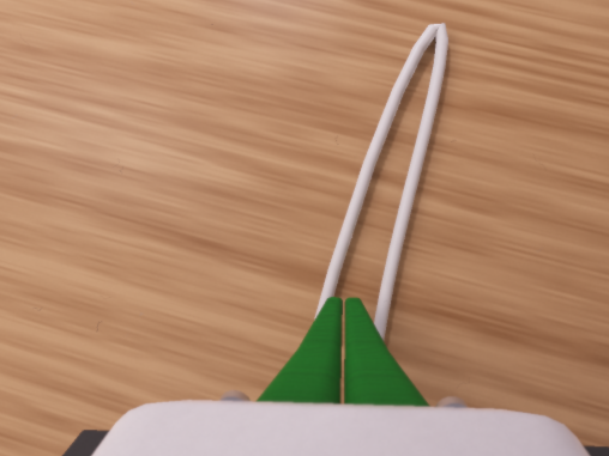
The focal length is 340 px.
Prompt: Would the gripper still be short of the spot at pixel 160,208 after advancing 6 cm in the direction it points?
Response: No

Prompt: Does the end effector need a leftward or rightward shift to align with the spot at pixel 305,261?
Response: Left for the spot at pixel 305,261.

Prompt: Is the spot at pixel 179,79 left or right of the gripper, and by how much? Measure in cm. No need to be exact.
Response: Looks like 7 cm to the left.

